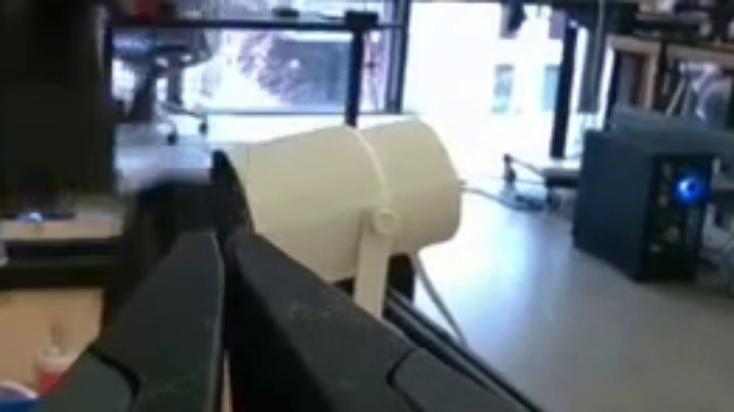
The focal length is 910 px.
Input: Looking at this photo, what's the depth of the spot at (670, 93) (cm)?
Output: 398 centimeters
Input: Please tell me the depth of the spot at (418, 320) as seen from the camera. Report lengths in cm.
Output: 70 centimeters
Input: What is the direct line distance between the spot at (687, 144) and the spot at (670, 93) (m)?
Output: 0.45 meters
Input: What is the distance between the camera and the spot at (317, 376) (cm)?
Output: 7 centimeters
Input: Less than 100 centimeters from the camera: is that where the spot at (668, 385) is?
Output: No
